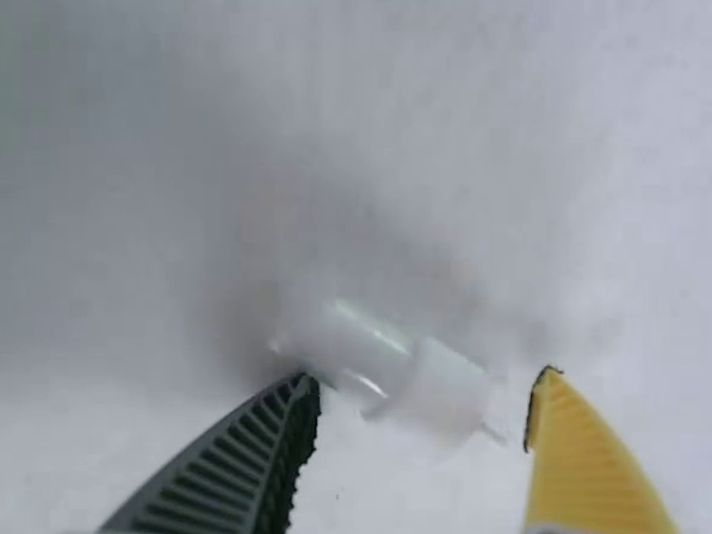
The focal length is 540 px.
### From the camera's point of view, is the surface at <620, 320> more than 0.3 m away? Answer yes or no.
No

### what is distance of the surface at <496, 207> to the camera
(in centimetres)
13.9 cm

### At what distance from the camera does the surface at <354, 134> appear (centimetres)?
12.5 cm

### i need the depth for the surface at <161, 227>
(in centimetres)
12.1 cm

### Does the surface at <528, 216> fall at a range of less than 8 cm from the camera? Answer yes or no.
No

